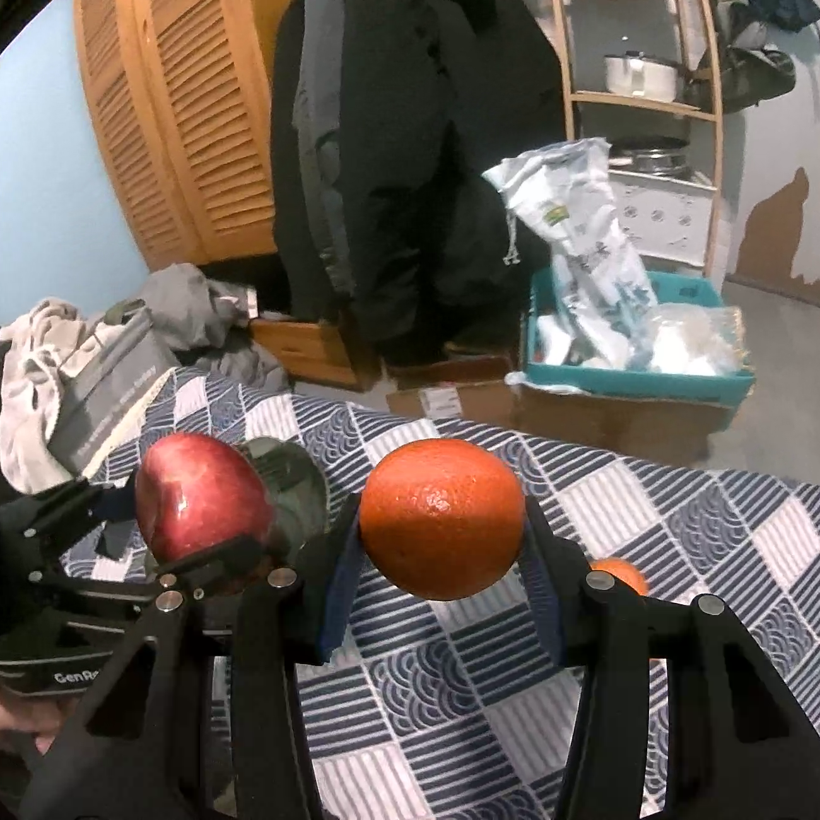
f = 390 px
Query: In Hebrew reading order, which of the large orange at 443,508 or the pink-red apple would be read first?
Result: the large orange
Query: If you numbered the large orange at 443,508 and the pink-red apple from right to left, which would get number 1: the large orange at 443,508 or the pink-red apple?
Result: the large orange
